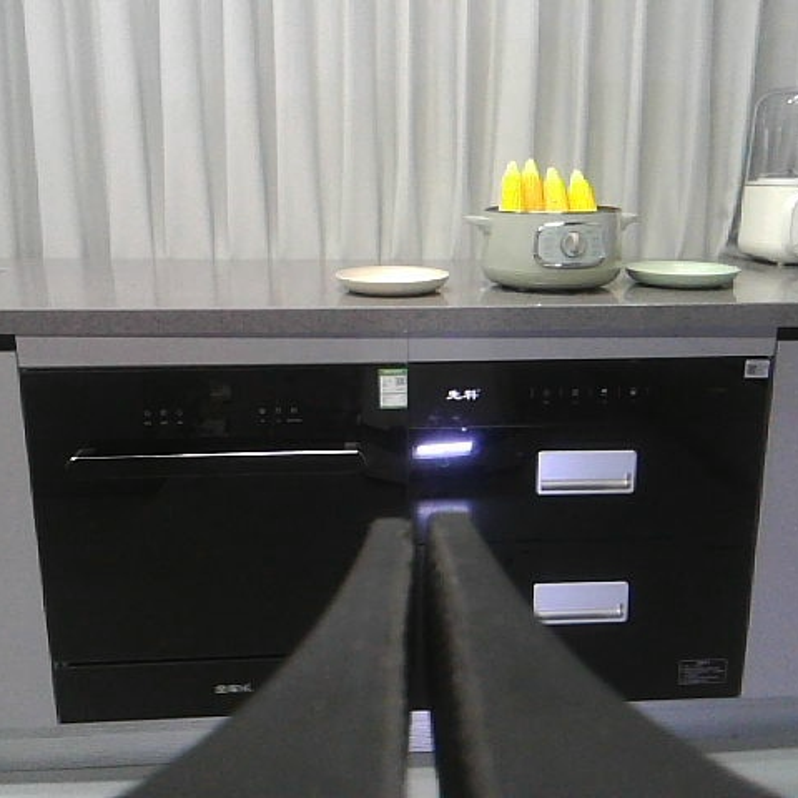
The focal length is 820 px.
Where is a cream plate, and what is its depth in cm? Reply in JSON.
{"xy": [378, 281], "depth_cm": 142.7}
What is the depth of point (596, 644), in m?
1.417
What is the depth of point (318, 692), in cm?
7.3
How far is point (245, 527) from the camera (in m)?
1.303
